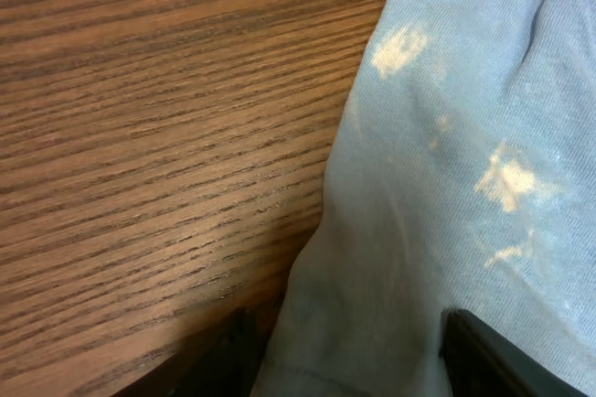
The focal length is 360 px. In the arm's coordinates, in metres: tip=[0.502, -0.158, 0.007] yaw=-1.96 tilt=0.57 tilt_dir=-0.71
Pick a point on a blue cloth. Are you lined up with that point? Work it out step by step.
Blue cloth: pixel (515, 180)
Going straight down, the gripper lands at: (345, 322)
Gap right in the image: about 0.050 m
Gap up in the image: about 0.041 m
Image right, in the arm's axes = (cos(yaw), sin(yaw)) = (cos(-1.96), sin(-1.96)) = (-0.379, -0.925)
Image up, in the arm's axes = (-sin(yaw), cos(yaw)) = (0.925, -0.379)
Move = gap right * image right + gap up * image up = 0.050 * (-0.379, -0.925) + 0.041 * (0.925, -0.379) = (0.019, -0.062) m
Target = tip + move = (0.502, -0.158) + (0.019, -0.062) = (0.521, -0.220) m
Length of the move = sqrt(0.019^2 + (-0.062)^2) = 0.065 m
Lined up (within 0.02 m)? 0.065 >= 0.02, so no
